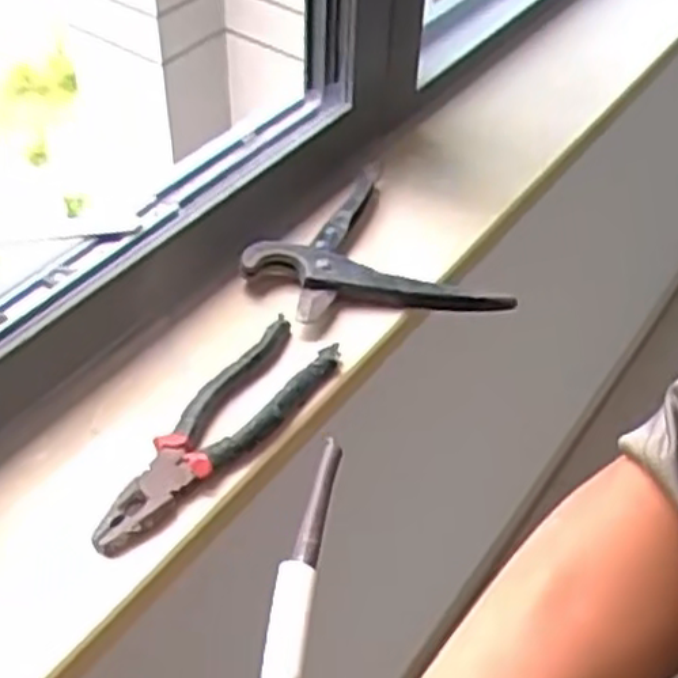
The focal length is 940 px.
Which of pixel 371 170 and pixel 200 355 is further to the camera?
pixel 371 170

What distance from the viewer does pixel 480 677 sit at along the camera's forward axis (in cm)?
35.1

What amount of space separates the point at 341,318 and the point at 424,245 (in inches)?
5.50

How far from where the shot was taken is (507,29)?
0.917 metres

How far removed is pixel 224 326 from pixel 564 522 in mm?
322

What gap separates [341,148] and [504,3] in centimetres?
30.1

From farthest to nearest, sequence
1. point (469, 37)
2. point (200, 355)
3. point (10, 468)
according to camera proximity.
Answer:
point (469, 37), point (200, 355), point (10, 468)

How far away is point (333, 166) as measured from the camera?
2.414 feet

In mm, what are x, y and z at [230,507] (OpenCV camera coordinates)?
(-64, 100, 557)

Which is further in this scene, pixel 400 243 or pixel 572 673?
pixel 400 243

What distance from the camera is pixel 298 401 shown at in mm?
592

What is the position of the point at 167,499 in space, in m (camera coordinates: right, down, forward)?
(-0.096, 0.090, 0.528)

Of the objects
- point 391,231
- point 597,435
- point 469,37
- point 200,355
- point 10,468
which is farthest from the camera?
point 597,435

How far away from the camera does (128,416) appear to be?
0.598 metres

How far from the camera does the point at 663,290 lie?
196.7 cm

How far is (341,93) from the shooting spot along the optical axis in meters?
0.769

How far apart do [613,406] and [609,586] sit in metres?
1.787

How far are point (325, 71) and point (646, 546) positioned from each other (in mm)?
888

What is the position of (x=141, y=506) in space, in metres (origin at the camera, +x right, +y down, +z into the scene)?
(-0.109, 0.093, 0.526)

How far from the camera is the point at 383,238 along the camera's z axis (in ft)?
2.467

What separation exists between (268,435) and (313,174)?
0.237 metres

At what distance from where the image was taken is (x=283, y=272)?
0.668 m
